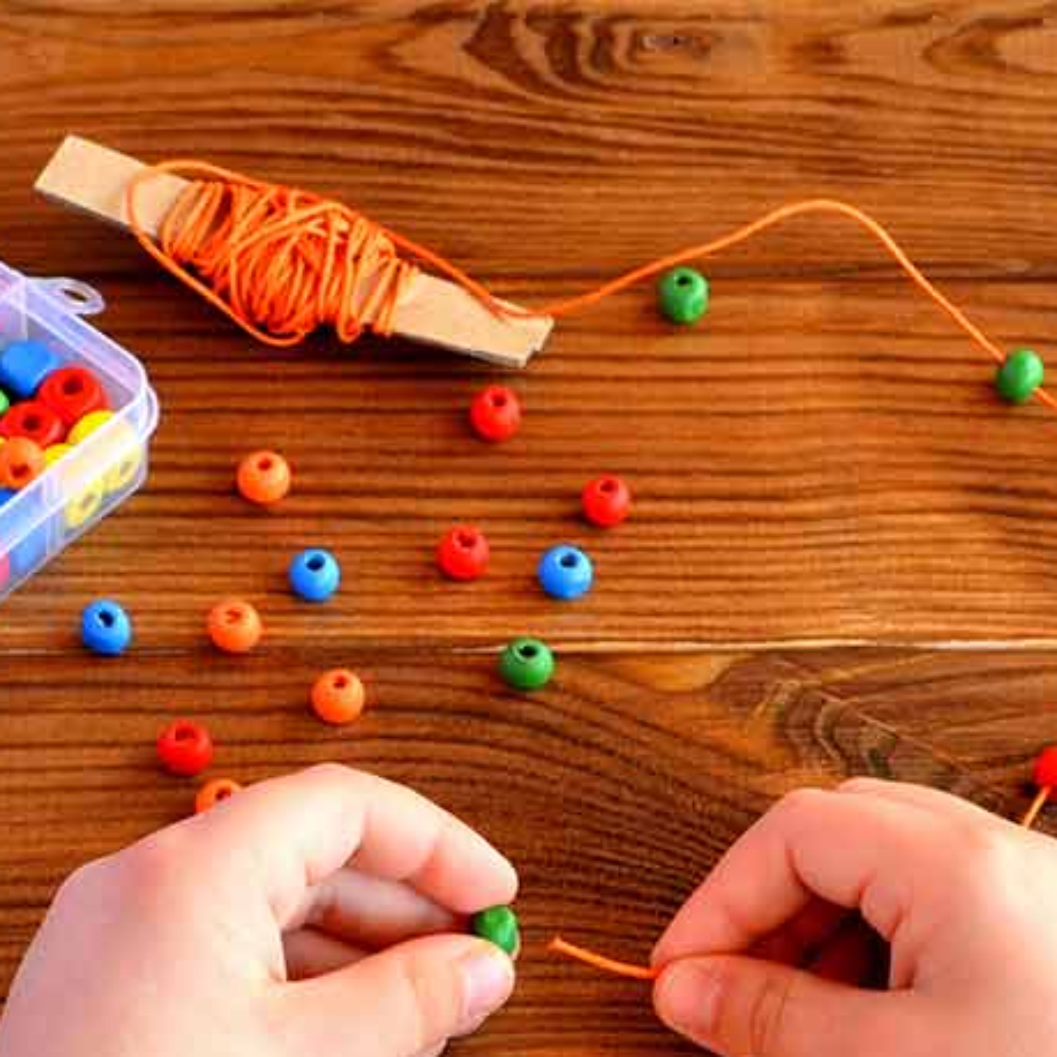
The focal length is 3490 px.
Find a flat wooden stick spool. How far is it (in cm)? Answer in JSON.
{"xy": [411, 315], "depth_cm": 66.0}
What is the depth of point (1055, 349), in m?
0.671
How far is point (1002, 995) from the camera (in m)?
0.558
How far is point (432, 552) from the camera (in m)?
0.645
